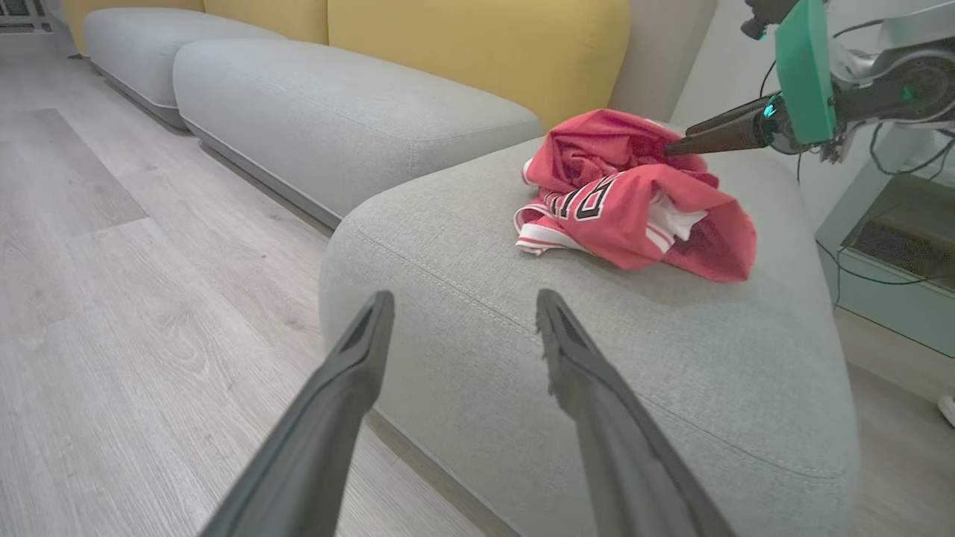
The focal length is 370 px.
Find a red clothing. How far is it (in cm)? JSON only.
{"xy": [634, 230], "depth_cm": 29.6}
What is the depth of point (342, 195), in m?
0.811
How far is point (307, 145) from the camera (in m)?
0.842
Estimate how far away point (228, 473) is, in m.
0.471
